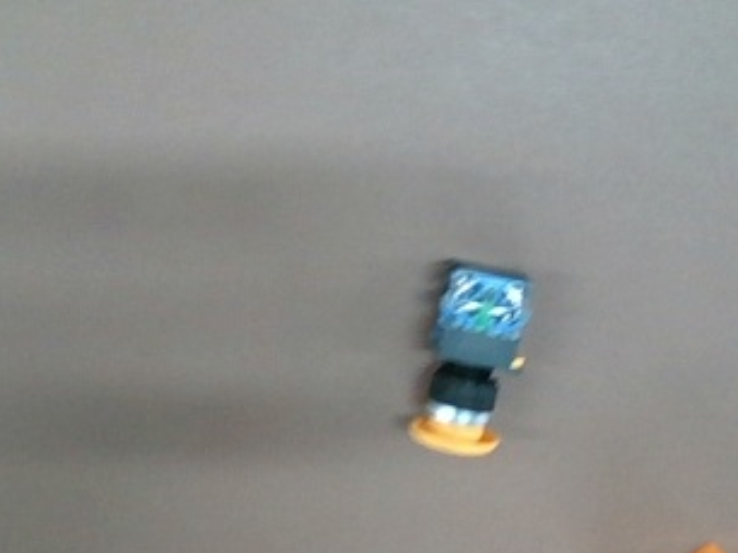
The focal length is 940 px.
Given 100 cm, is pixel (174,346) nearer the camera than that? Write 1 for yes and 0 for no.
=> 1
Range to pixel (365,42), in cm? A rough figure will do.
=> 38 cm.
If I'm looking through this camera, how far away is pixel (543,469), in cm? A rough figure will do.
=> 42 cm.
Estimate the distance between the camera and pixel (719,138). Answer in cm. A rough figure will do.
=> 39 cm.
How far from pixel (365,42) is pixel (174,346), in cm? A rough figure will do.
=> 15 cm.
Give me the range from the camera to pixel (107,315). Answer in cm. A rough figure will do.
=> 41 cm.
Can you measure pixel (543,469) to pixel (10,124), in cm? A rough figure will do.
=> 27 cm.
